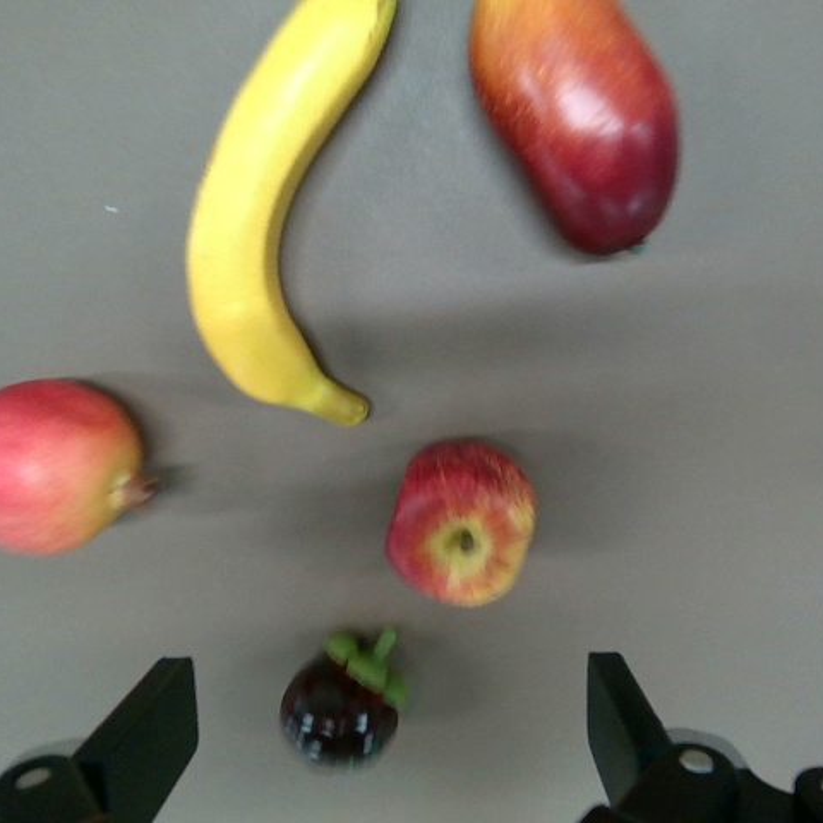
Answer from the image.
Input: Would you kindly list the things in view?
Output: Banana, mango, pomegranate, apple, dark round fruit, gripper fingers
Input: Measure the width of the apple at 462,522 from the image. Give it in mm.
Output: Looks like 61 mm.
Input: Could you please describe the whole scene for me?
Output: Several pieces of fruit, which may be artificial, are spread out on a plain grey surface. A banana and a mango are at the top, a pomegranate is at the left edge, and a red and yellow apple sits near the middle above a dark, glossy round fruit with green leaf-like parts. Two black gripper fingers reach in from the bottom corners.
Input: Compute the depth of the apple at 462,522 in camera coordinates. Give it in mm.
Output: 284 mm or so.
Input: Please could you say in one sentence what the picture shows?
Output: The picture shows five assorted fruits laid out on a grey surface, with the black fingers of a gripper at the bottom.
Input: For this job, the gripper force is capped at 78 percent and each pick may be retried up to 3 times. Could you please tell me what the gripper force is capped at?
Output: 78 percent
